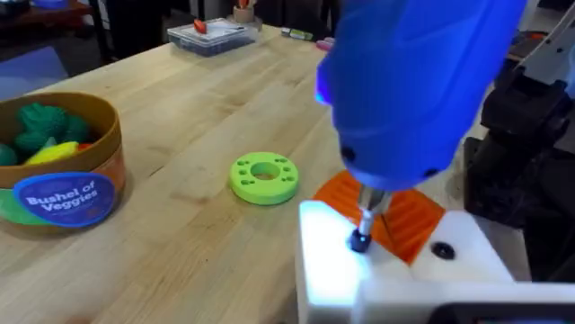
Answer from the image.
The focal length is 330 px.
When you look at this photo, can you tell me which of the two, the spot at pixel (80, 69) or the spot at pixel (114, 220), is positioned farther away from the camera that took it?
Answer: the spot at pixel (80, 69)
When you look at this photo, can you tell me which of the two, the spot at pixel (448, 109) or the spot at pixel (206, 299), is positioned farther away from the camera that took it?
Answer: the spot at pixel (206, 299)
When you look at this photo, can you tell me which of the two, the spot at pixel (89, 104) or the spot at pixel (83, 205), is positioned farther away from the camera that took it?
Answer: the spot at pixel (89, 104)
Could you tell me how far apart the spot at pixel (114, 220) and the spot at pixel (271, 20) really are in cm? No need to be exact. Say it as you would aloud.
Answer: one hundred fifty-three centimetres
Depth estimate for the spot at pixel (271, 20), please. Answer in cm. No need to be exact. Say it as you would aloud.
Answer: one hundred sixty-five centimetres
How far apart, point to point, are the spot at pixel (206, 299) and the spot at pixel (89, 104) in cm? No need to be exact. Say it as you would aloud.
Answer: twenty-five centimetres
